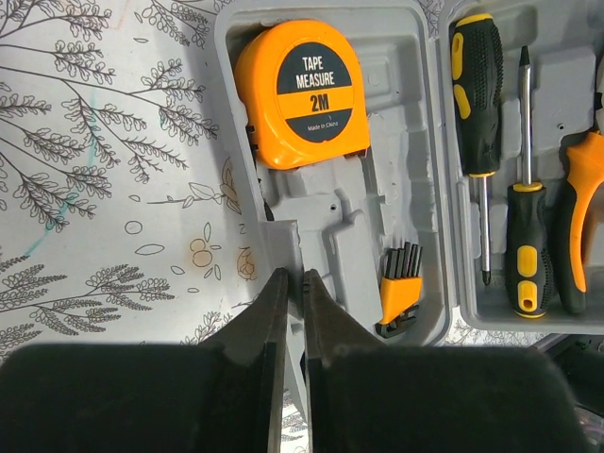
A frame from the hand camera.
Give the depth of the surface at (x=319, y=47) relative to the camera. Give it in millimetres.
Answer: 151 mm.
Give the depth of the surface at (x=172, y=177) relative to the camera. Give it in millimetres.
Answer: 152 mm.
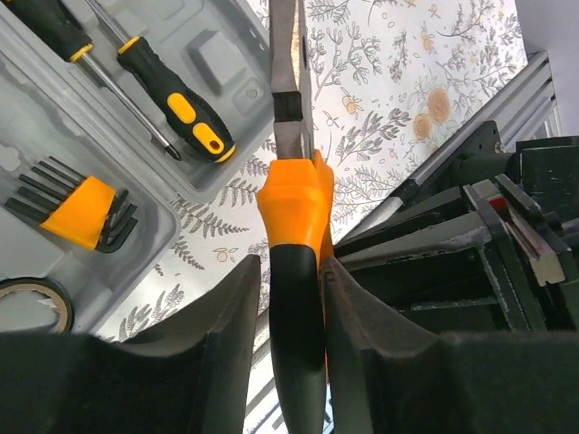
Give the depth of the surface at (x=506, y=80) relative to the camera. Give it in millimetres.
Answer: 509 mm.
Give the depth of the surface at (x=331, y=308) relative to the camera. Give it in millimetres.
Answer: 100 mm.
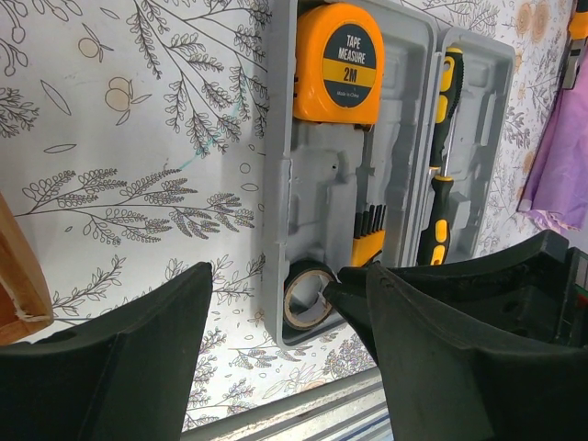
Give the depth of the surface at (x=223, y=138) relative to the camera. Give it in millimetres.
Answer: 180 mm.
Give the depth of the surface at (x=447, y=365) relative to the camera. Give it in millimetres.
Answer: 71 mm.
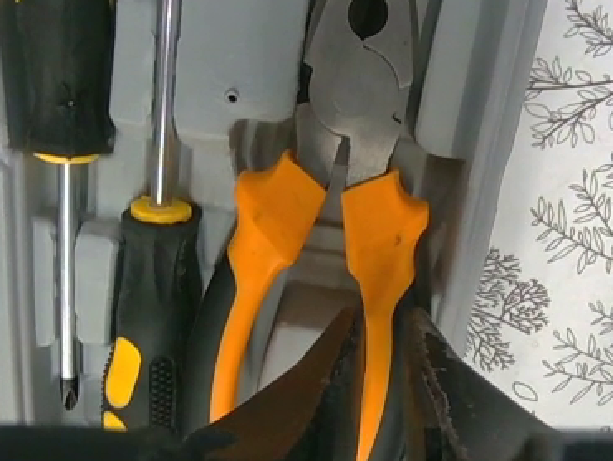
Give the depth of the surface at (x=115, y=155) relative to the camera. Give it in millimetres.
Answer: 164 mm.
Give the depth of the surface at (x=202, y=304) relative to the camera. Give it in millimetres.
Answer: 163 mm.
